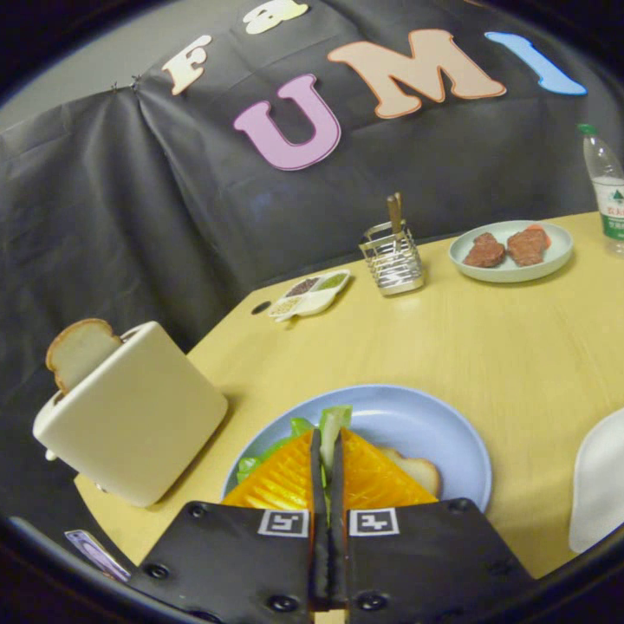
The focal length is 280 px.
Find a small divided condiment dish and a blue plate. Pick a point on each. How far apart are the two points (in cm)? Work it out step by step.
Small divided condiment dish: at (309, 296), depth ≈ 54.9 cm
Blue plate: at (438, 426), depth ≈ 18.6 cm
Gap across the image ≈ 19.0 cm
Depth gap = 54.9 - 18.6 = 36.3 cm
Total distance = sqrt(gap across the image^2 + depth gap^2) = sqrt(19.0^2 + 36.3^2) = 41.0 cm
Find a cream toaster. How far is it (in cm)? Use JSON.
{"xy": [139, 418], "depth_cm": 23.0}
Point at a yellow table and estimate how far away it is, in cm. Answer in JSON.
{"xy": [533, 338], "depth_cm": 23.0}
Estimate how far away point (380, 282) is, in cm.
44.0
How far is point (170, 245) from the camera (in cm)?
82.8
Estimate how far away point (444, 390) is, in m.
0.23
